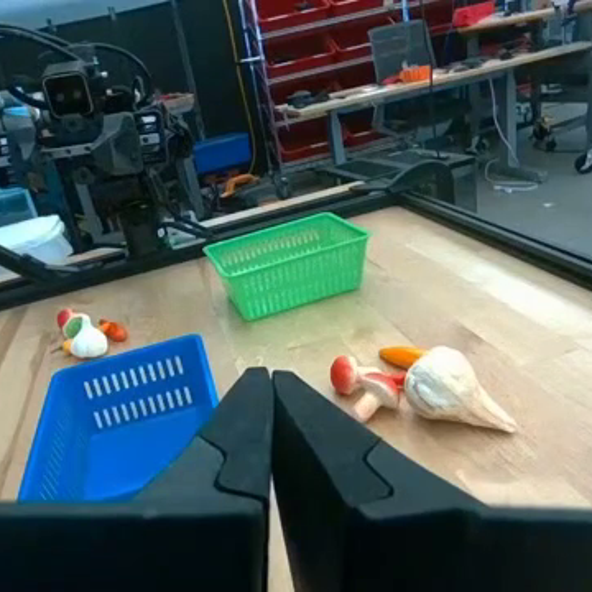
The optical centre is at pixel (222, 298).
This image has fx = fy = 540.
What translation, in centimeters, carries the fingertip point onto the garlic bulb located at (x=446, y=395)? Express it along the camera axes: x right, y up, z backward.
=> [12.3, -3.9, -21.2]
